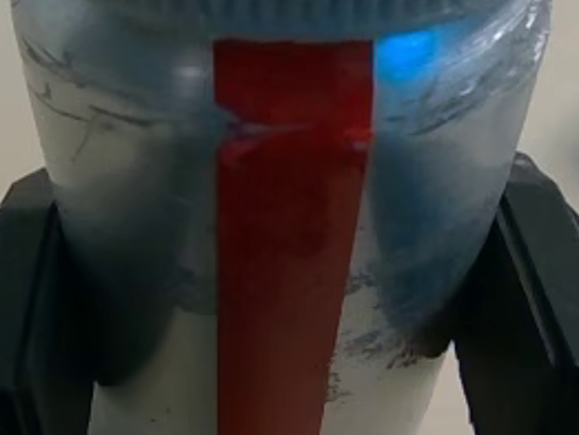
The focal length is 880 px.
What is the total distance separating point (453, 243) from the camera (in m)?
0.090

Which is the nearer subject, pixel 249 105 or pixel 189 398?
pixel 249 105

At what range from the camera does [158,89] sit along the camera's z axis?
0.069m

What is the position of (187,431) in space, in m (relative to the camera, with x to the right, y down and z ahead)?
(-0.012, 0.024, 0.102)

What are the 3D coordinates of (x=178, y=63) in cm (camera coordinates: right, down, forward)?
(-0.9, -1.2, 6.7)

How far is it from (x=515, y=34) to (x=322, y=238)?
2.4cm

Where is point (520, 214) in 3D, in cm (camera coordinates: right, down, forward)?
(2.5, -0.1, 9.9)

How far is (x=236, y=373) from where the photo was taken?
92 millimetres

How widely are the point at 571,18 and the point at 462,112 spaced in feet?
0.609

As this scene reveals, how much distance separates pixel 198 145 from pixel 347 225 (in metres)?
0.016

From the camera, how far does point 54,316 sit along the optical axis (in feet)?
0.294

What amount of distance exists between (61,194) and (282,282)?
0.081ft

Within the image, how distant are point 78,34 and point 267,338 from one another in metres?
0.036

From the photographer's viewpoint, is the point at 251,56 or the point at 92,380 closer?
the point at 251,56

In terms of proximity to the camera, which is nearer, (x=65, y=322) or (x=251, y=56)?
(x=251, y=56)

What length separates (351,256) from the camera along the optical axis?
0.082 meters

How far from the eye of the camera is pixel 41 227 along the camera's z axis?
0.309 ft

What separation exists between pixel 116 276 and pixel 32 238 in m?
0.011

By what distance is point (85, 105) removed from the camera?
7.4cm

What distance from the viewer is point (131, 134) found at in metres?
0.073

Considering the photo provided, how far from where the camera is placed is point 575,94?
0.222 m
